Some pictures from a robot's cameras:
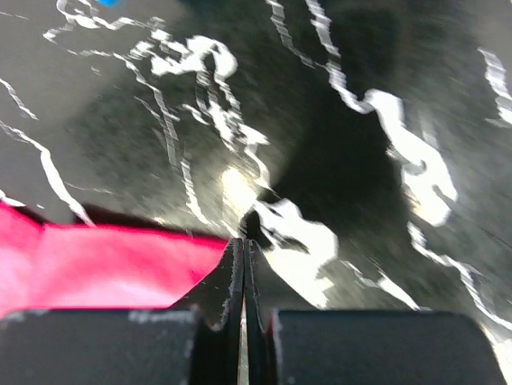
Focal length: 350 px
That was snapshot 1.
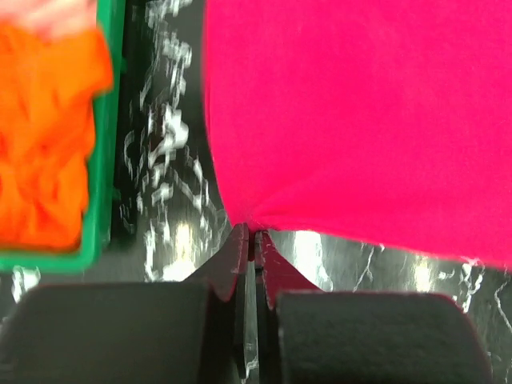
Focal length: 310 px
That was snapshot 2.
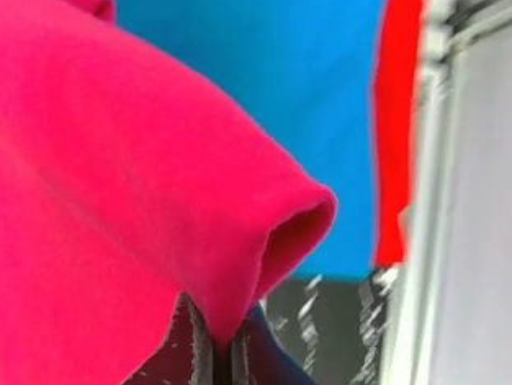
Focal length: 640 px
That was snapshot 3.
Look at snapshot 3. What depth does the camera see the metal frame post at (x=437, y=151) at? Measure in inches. About 19.1 in.
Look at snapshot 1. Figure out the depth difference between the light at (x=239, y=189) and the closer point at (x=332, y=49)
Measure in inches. About 1.1 in.
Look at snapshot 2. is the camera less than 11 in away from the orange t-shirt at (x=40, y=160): Yes.
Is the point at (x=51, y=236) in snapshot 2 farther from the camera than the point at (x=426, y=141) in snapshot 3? No.
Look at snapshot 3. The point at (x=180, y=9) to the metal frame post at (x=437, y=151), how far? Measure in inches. About 9.1 in.
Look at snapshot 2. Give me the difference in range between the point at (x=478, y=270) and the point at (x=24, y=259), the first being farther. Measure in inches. About 3.0 in.
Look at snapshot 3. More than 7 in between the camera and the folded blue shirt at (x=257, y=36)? Yes.
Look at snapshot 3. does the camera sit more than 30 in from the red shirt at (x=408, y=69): No.
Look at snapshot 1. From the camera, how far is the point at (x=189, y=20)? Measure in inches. About 4.9 in.
